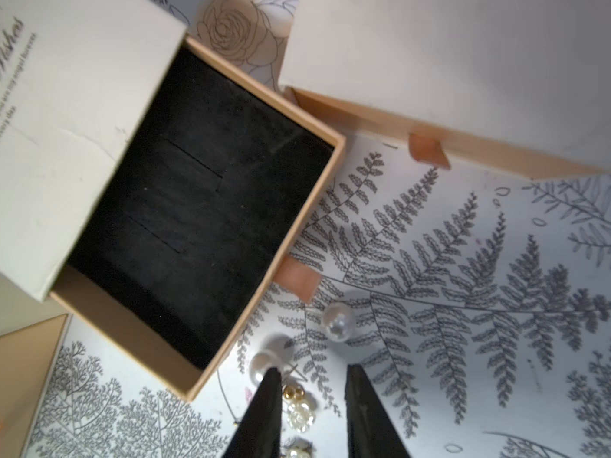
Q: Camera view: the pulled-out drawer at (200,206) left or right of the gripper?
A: Left
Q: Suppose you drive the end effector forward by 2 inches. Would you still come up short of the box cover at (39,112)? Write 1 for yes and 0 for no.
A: 0
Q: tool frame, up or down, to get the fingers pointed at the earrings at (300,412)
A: Down
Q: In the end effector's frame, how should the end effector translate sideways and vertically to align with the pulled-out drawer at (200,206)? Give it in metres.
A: Left: 0.038 metres and up: 0.046 metres
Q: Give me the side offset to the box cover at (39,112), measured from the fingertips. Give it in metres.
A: Left: 0.085 metres
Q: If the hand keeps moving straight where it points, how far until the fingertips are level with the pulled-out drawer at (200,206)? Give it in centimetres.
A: 2.8 centimetres
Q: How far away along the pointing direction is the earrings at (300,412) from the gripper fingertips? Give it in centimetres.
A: 1.1 centimetres
